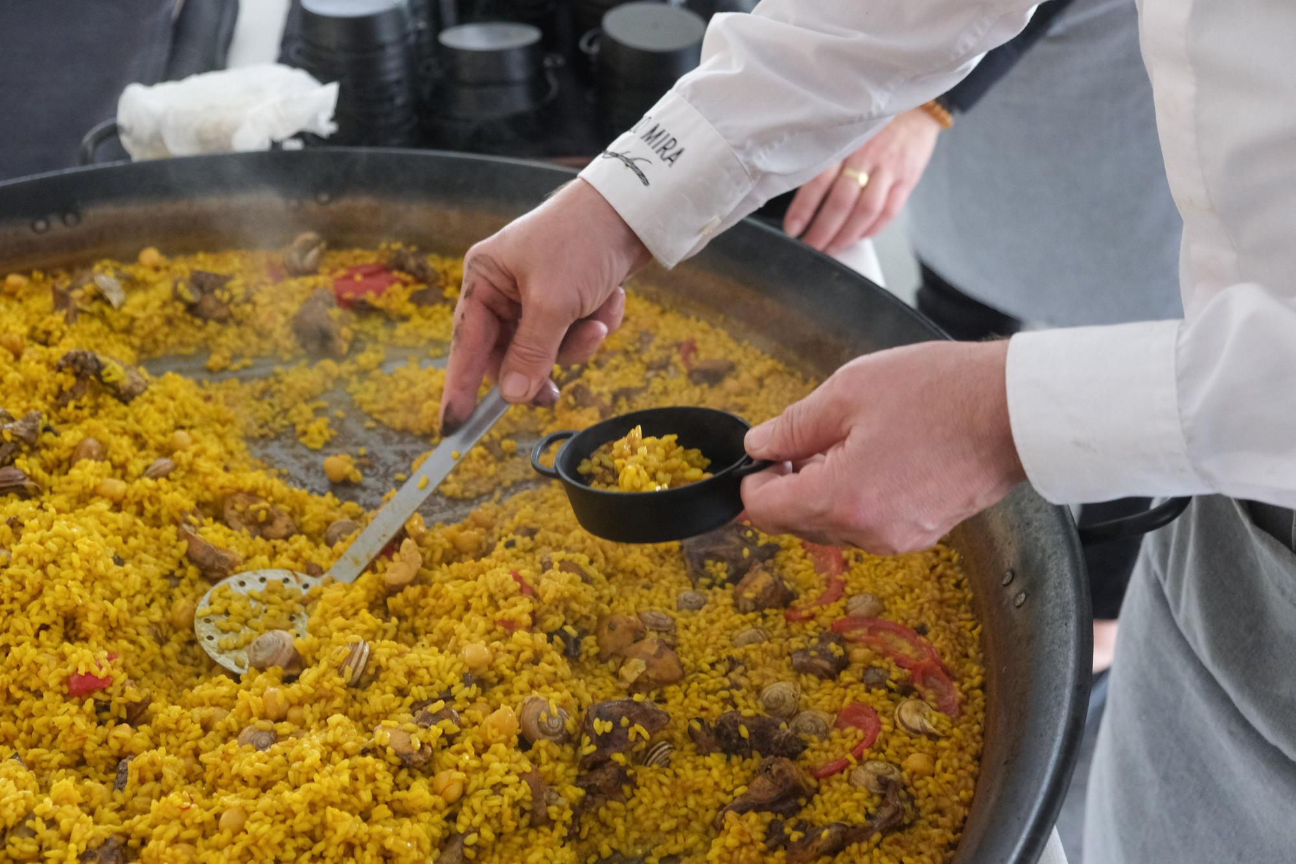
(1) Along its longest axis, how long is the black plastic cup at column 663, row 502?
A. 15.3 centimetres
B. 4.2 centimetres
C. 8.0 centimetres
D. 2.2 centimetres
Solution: A
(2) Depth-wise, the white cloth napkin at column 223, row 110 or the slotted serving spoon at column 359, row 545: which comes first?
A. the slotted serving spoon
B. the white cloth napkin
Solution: A
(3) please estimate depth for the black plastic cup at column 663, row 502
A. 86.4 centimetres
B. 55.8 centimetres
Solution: A
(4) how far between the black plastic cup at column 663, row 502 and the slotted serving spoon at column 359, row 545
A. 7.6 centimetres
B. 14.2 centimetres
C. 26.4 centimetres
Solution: C
